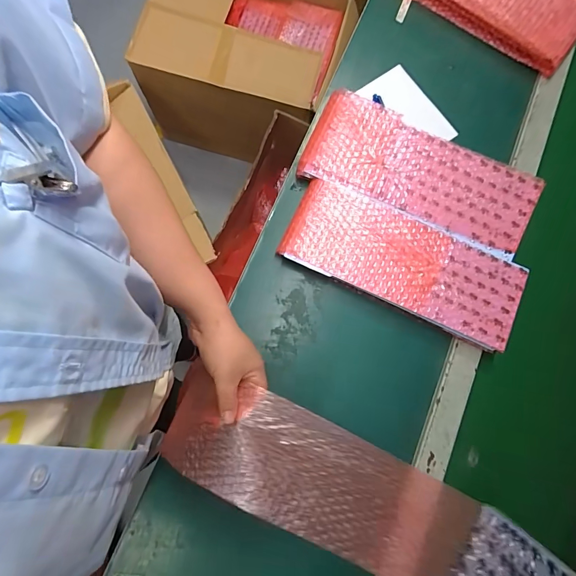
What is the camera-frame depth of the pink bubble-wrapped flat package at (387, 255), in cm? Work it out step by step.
Opposite edges: (293, 214), (515, 315)
True size across the view ≈ 32.9 cm
Size in pixels = √((515 - 293)² + (315 - 214)²) = 244 px
Focal length ≈ 360 px
Distance = focal length · true size / size in pixels = 360 · 32.9 / 244 = 48.5 cm
